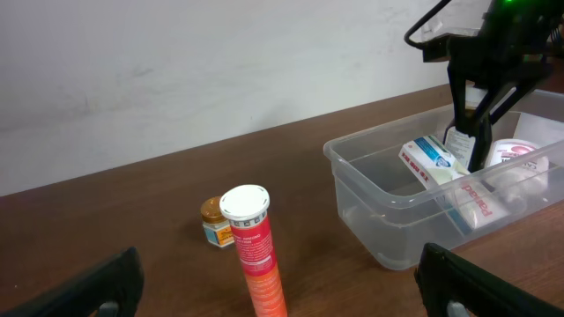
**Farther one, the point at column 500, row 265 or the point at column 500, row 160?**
the point at column 500, row 160

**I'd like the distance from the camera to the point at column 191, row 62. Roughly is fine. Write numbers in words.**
fifty-five centimetres

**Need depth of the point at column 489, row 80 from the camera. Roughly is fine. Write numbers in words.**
twenty-nine centimetres

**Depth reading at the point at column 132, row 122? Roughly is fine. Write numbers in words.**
fifty-six centimetres

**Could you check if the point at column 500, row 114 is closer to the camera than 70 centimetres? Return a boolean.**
true

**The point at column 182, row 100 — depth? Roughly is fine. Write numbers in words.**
fifty-seven centimetres

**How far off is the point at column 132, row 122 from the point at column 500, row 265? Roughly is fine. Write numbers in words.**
sixty-one centimetres

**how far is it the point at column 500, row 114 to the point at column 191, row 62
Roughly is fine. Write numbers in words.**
fifty centimetres

